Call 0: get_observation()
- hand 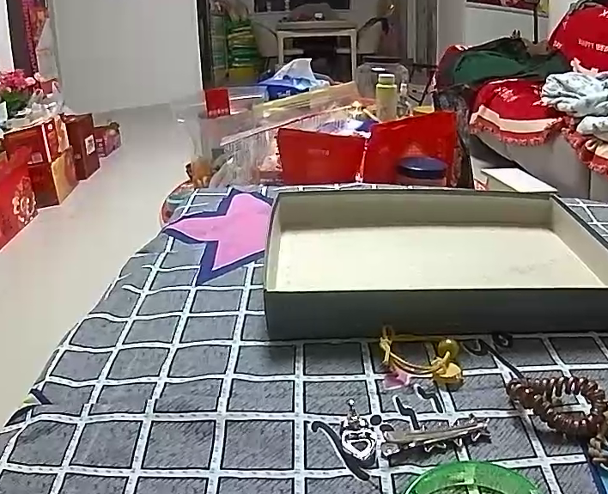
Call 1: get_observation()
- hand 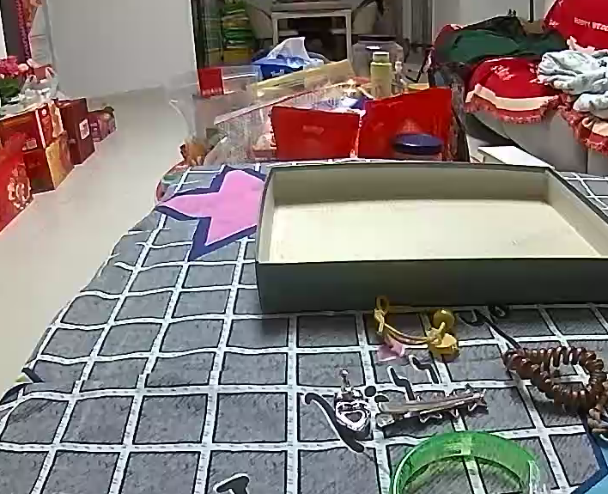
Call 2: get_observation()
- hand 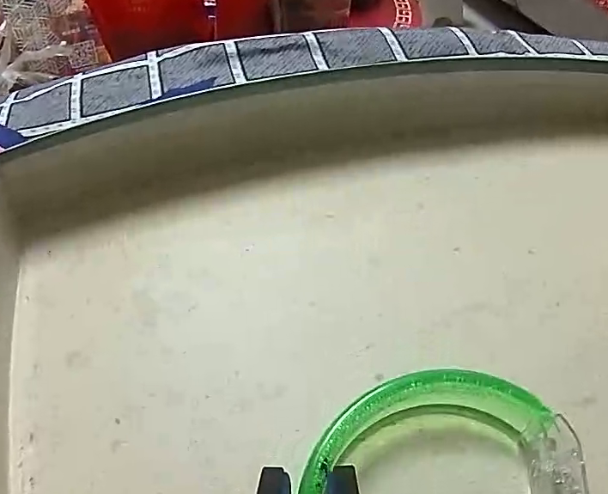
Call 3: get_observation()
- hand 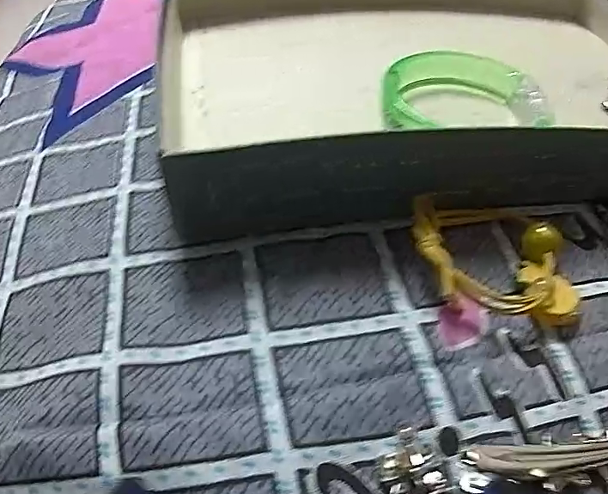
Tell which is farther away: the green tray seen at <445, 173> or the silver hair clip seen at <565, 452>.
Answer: The green tray is further away.
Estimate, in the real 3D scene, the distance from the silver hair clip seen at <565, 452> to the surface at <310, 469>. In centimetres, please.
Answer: Close to 6.6 cm.
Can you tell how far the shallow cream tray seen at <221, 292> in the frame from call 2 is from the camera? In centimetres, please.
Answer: Close to 16.7 cm.
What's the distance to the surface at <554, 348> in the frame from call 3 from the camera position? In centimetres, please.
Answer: Somewhere near 14.2 cm.
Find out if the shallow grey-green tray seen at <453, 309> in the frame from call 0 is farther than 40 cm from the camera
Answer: no
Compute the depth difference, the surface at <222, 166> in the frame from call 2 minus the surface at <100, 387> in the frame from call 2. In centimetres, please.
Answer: 5.4 cm.
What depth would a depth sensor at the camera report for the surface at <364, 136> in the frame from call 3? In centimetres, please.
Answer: Depth: 15.2 cm.
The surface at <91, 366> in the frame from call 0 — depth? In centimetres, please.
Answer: 33.0 cm from the camera.
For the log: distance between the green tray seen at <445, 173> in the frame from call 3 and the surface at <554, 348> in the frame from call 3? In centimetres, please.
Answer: Close to 6.5 cm.
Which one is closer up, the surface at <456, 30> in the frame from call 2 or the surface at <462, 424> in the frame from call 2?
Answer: The surface at <462, 424> in the frame from call 2.
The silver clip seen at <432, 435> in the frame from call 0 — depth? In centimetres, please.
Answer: Estimated at 25.8 cm.
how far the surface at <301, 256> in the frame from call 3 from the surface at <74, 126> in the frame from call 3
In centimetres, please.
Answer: 14.1 cm
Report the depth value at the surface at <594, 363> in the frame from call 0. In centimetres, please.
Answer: 31.0 cm.
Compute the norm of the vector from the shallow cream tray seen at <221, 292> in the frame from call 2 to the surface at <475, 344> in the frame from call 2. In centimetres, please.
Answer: The distance is about 8.1 cm.
